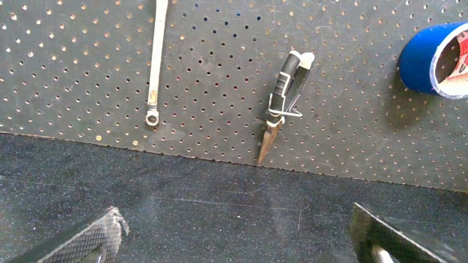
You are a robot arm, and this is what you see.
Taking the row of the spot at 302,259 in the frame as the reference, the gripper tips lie above it.
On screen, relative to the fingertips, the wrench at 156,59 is higher.
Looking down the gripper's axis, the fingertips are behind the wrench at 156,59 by 24 cm.
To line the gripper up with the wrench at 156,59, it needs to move 11 cm left.
